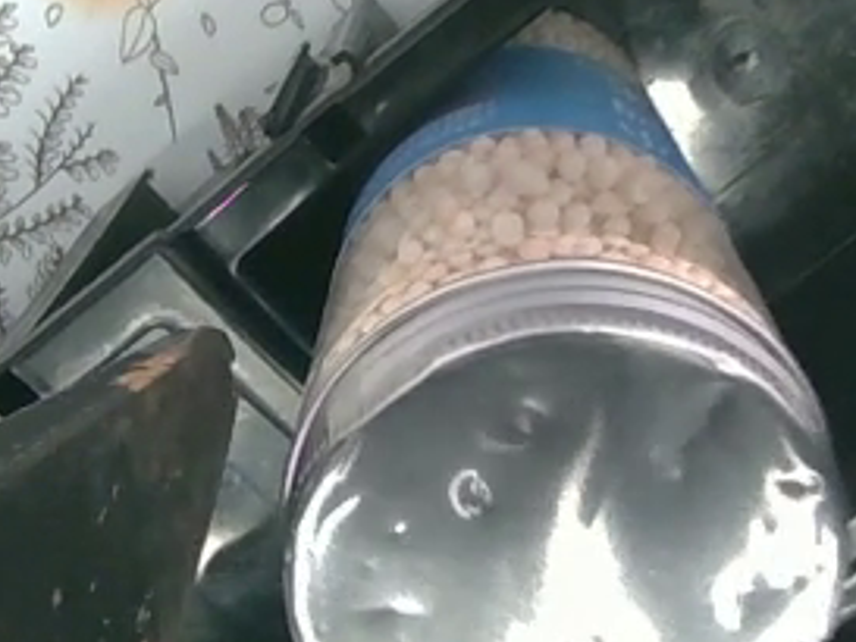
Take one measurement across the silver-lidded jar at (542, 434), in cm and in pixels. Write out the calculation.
Physical size ≈ 5.4 cm
Edge pixels: (286, 573), (765, 314)
Size in pixels = sqrt((765 - 286)^2 + (573 - 314)^2) = 545 px
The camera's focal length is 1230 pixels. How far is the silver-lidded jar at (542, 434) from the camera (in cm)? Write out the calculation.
Depth = focal length * physical size / size in pixels = 1230 * 5.4 / 545 = 12.2 cm
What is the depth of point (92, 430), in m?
0.11
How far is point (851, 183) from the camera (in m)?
0.27
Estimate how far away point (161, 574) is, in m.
0.13
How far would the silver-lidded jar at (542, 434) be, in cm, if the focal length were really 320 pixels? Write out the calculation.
Depth = focal length * physical size / size in pixels = 320 * 5.4 / 545 = 3.2 cm
